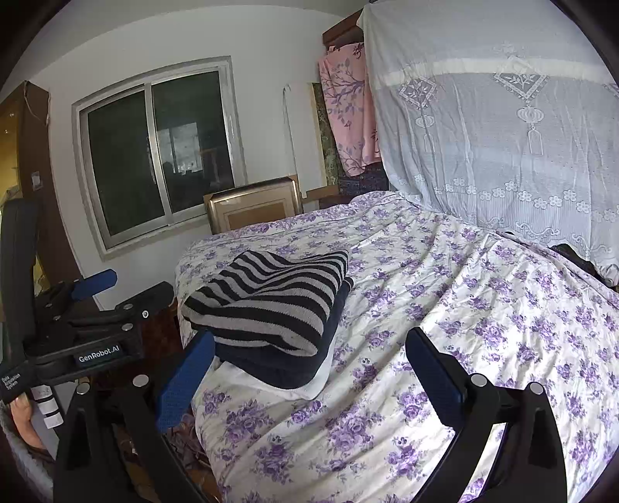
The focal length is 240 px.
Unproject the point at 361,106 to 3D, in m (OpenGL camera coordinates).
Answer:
(0.297, 0.943, -1.186)

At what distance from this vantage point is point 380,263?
0.61 m

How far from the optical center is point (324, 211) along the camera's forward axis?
3.270ft

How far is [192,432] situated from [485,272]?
2.927 feet

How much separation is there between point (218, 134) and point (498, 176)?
161.4 cm

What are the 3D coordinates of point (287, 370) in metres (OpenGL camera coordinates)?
(-0.029, -0.128, -0.266)

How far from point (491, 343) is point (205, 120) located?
1.80m

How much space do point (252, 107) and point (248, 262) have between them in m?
1.41

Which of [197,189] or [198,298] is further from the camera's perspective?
[197,189]

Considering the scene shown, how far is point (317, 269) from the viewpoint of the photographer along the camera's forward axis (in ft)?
1.10

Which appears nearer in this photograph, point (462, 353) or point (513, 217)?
point (462, 353)

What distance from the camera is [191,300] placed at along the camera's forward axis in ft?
0.94

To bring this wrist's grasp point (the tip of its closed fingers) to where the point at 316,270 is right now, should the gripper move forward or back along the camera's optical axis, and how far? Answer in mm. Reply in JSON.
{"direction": "forward", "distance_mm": 199}

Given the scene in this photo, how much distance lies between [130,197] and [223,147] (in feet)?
2.46

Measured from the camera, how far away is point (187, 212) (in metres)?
1.47

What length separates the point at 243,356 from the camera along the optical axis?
0.937ft

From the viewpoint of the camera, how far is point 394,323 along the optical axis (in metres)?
0.41

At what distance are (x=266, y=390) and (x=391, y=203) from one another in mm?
932

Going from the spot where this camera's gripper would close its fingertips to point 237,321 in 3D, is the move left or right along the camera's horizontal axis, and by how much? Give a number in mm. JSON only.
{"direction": "left", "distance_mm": 84}

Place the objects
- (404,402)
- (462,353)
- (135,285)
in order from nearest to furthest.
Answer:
1. (404,402)
2. (462,353)
3. (135,285)

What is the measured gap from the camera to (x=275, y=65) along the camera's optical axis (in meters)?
1.22

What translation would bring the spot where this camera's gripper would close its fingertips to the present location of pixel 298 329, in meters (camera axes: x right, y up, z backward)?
(-0.015, -0.031, -0.109)

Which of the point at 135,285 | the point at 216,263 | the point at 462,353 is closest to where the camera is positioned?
the point at 462,353

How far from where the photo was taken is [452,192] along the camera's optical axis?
2.604 ft

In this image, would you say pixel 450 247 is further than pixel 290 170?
No

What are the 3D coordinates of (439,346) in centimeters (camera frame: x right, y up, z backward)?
(20.5, -13.3, -32.8)

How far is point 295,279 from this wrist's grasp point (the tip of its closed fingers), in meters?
0.18
